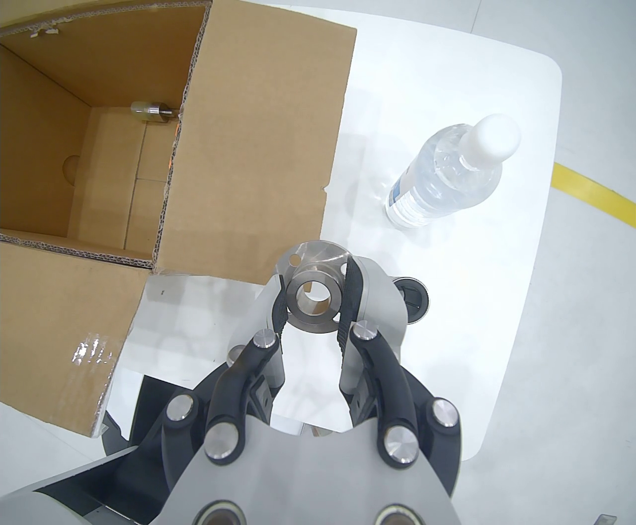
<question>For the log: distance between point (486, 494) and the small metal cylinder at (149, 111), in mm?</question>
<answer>1487 mm.</answer>
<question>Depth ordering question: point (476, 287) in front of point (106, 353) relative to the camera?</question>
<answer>Nope.</answer>
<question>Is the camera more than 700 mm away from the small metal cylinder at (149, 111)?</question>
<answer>Nope.</answer>
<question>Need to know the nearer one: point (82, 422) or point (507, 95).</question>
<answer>Point (82, 422).</answer>
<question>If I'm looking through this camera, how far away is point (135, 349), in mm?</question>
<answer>357 mm.</answer>
